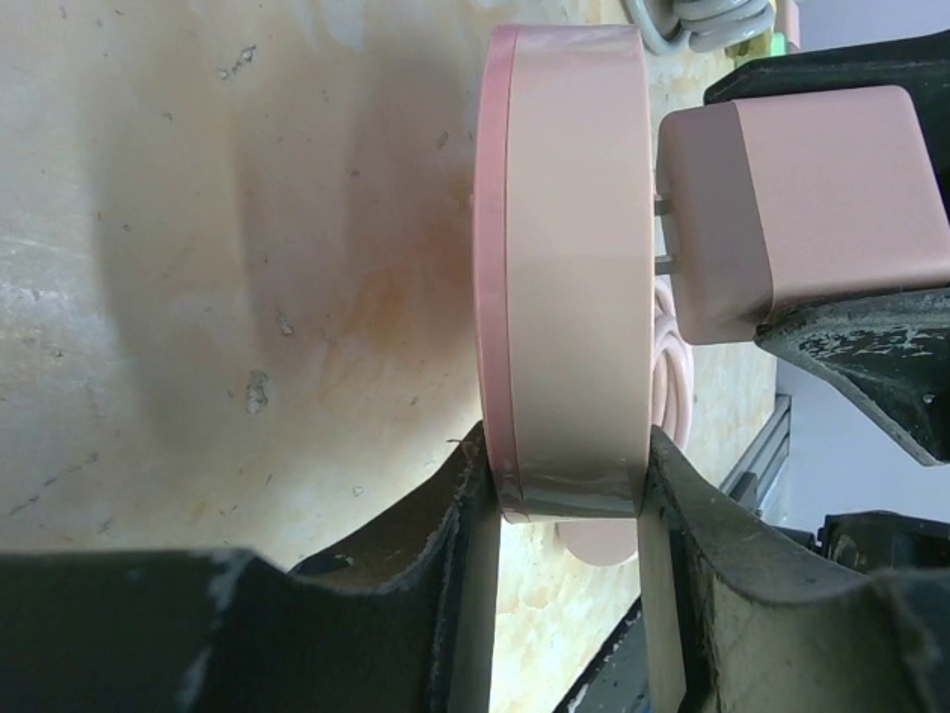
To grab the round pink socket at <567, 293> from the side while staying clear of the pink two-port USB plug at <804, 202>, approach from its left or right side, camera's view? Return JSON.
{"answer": "left"}
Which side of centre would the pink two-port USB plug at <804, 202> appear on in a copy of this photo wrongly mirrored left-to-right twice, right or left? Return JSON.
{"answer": "right"}
